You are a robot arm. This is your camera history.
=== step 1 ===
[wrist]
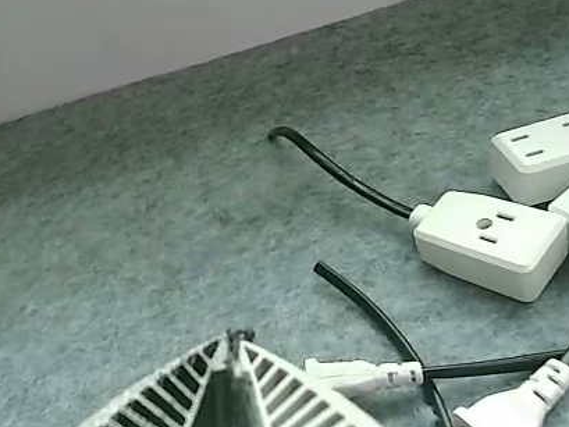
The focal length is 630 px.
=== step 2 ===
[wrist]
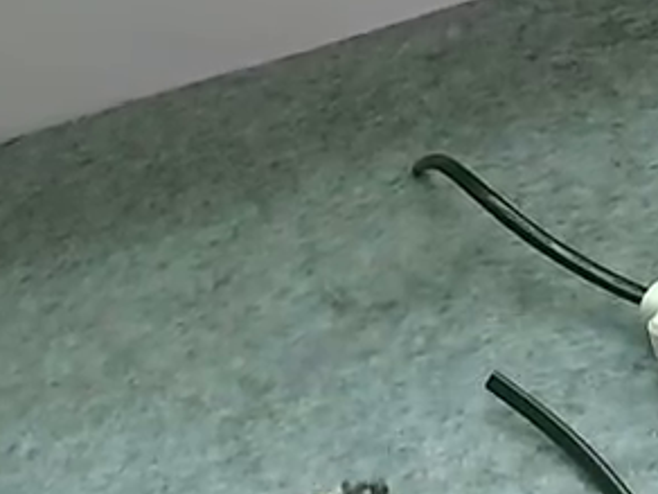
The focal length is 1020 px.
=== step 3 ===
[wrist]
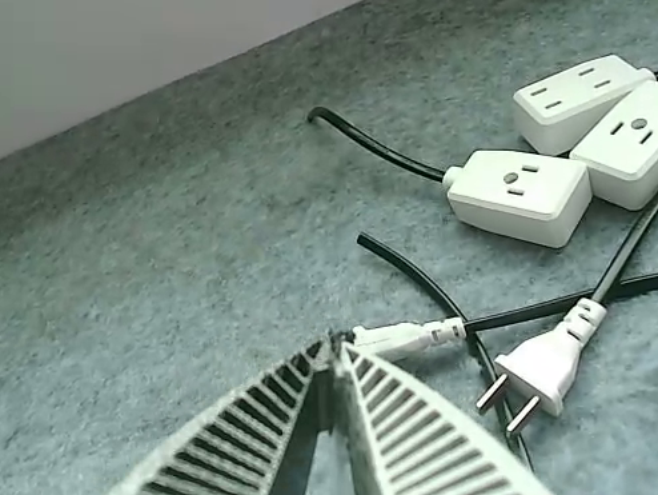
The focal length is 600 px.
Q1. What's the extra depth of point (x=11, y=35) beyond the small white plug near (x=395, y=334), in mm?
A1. 225 mm

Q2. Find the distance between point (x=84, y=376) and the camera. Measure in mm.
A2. 290 mm

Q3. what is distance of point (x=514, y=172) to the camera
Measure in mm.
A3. 229 mm

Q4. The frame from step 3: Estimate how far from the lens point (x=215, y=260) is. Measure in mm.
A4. 305 mm

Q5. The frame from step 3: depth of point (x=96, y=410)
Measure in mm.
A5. 272 mm

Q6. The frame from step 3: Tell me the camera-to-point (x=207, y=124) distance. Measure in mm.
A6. 399 mm

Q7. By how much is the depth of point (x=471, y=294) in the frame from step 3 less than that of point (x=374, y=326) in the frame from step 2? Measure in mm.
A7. 77 mm

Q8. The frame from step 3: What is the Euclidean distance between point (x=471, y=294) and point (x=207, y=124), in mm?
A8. 240 mm

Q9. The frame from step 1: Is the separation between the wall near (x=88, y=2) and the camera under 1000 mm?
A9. yes

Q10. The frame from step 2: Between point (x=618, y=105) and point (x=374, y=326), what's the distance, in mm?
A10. 118 mm

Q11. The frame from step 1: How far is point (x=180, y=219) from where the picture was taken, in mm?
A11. 329 mm

